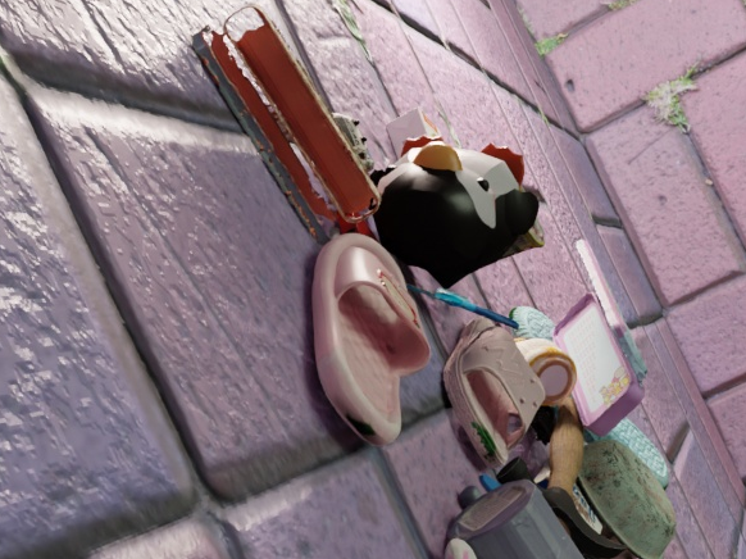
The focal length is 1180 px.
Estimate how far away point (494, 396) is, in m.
1.08
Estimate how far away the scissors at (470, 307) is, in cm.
110.6
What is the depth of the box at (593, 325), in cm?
124.6
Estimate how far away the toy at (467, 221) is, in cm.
102.8
